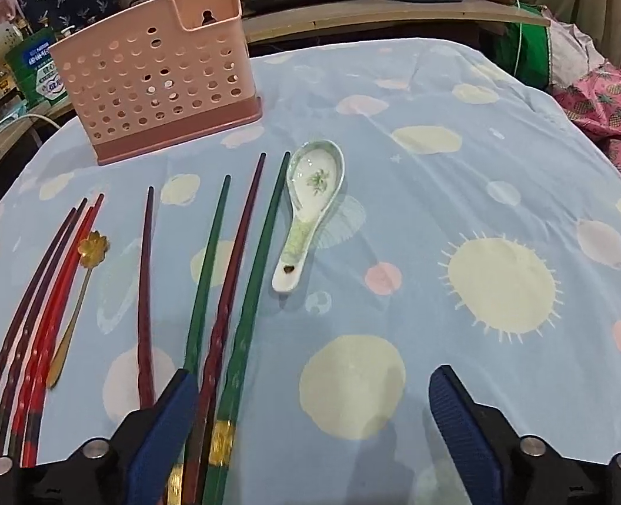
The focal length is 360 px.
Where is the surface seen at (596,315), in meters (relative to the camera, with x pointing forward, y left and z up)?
(0.145, -0.148, -0.029)

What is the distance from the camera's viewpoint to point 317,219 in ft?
0.702

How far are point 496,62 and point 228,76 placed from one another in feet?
2.479

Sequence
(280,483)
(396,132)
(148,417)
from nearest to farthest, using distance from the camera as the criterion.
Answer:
(148,417), (280,483), (396,132)

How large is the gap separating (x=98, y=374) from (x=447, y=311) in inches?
7.37

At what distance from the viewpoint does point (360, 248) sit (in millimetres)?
198

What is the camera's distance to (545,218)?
19.3 cm

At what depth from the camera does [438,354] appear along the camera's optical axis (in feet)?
0.493

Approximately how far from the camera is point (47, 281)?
227mm

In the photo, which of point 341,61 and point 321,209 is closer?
point 321,209

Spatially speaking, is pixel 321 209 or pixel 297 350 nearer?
pixel 297 350

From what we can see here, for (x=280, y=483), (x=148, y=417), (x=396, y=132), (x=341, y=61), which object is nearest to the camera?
(x=148, y=417)

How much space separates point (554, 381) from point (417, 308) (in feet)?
0.250

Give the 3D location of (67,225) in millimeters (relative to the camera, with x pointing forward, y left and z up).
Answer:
(271, 214, 28)

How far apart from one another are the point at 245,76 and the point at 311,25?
1.132ft

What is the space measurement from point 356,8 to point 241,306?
2.215 feet

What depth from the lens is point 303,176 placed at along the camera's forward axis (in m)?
0.238

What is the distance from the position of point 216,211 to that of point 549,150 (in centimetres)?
26.0

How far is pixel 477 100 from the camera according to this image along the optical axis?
1.011 ft

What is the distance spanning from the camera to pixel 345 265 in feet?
0.628

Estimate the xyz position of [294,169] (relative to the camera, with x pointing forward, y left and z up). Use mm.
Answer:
(240, 11, 55)

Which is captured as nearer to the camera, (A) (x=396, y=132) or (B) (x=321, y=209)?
(B) (x=321, y=209)

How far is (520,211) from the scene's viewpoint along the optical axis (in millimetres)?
199
